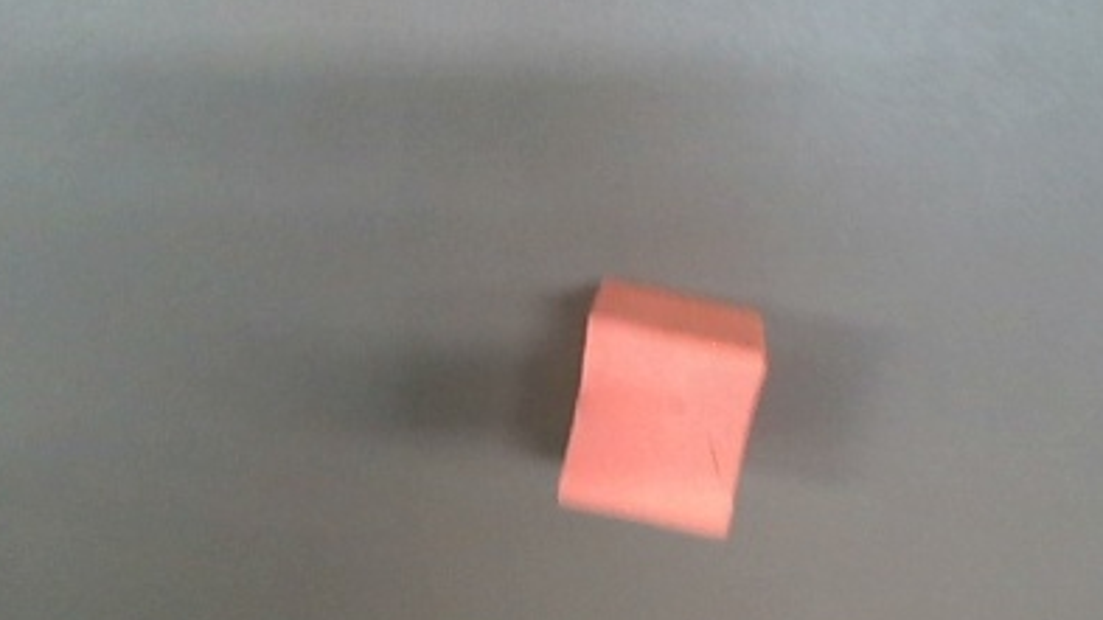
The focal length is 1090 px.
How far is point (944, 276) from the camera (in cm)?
39.8
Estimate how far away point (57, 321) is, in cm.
41.6
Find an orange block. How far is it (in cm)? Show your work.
Location: (663, 408)
Endpoints: (577, 390), (749, 427)
Size in pixels = sqrt((749 - 577)**2 + (427 - 390)**2) = 176 px
Real size ~ 5.8 cm
Distance = focal length * real size / size in pixels = 1090 * 5.8 / 176 = 35.9 cm
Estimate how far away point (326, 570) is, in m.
0.44
